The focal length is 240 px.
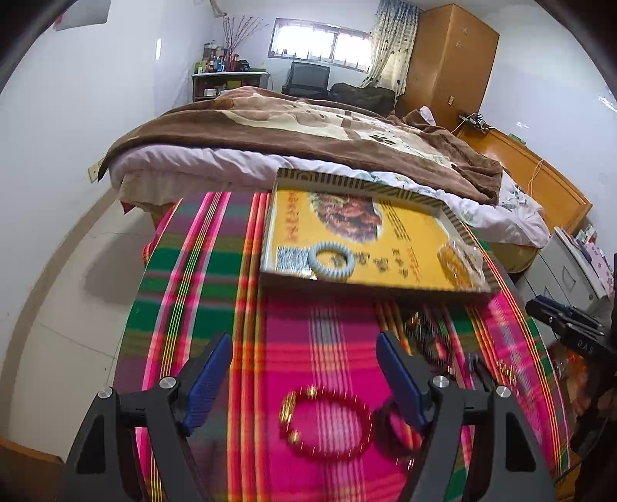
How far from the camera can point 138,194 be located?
0.539m

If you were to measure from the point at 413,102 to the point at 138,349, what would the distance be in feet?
8.803

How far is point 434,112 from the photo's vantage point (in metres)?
1.541

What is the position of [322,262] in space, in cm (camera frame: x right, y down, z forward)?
(1.9, -0.9, 27.3)

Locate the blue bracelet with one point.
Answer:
(331, 260)

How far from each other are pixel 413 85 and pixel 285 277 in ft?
8.780

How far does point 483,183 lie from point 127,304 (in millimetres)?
1697

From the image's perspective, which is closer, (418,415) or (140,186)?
(418,415)

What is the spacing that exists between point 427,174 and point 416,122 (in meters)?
1.246

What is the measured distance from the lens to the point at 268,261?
26.4cm

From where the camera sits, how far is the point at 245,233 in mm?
292

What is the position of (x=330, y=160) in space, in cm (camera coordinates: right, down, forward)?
(7.1, -31.8, 63.6)

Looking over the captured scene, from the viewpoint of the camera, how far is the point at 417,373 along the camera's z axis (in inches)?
3.12

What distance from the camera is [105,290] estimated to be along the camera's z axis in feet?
2.340

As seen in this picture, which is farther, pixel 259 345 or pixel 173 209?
pixel 173 209

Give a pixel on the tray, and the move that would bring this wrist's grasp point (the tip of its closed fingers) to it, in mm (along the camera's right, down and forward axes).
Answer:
(370, 284), offset (61, -22, 91)

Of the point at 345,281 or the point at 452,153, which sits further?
the point at 452,153

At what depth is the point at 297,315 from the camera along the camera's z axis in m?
0.225

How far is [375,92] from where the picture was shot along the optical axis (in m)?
1.910
